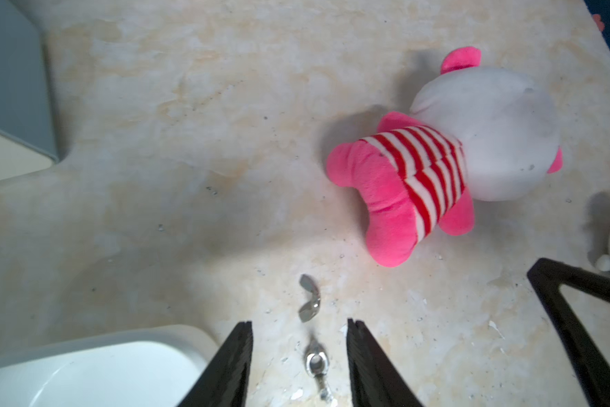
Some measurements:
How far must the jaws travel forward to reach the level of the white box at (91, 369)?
about 4.0 centimetres
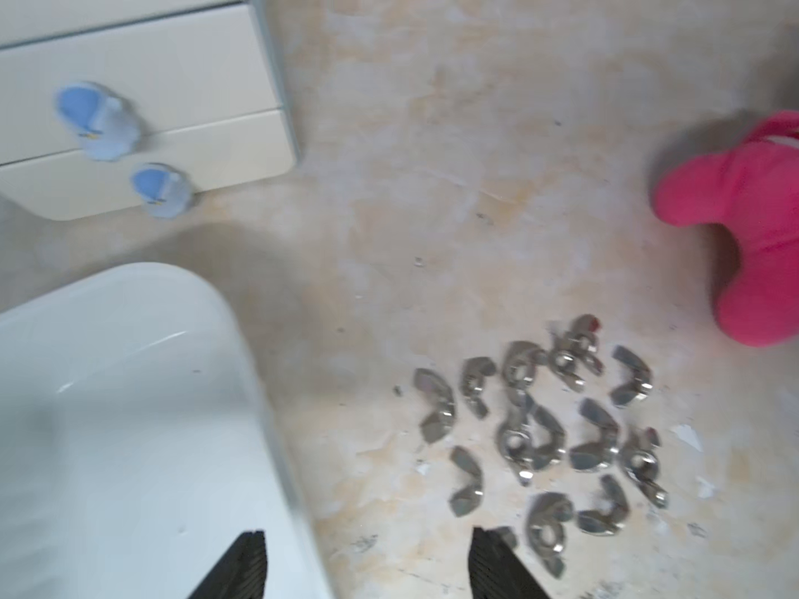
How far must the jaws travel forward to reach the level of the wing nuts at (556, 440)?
about 10.9 centimetres
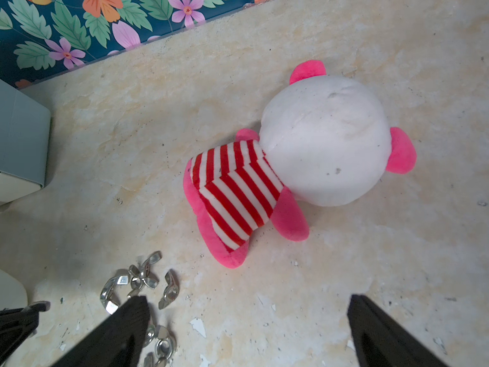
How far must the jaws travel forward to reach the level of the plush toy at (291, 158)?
about 9.7 centimetres
